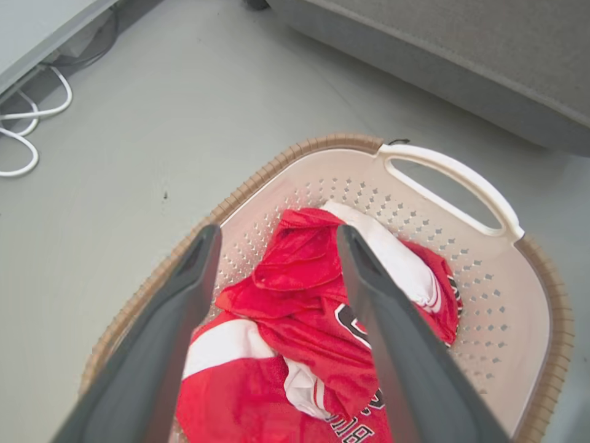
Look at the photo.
the spot at pixel (274,208) camera range:
269mm.
the spot at pixel (350,418) depth:
243mm.
the spot at pixel (236,122) vs the spot at pixel (71,363) nearer:
The spot at pixel (71,363).
the spot at pixel (243,155) camera distance:
425mm.
Euclidean distance the spot at pixel (350,418) to the spot at pixel (236,122):
393mm.
the spot at pixel (217,177) range from camera:
412mm.
point-to-point distance the spot at pixel (71,363)–the spot at pixel (243,155):
328mm.
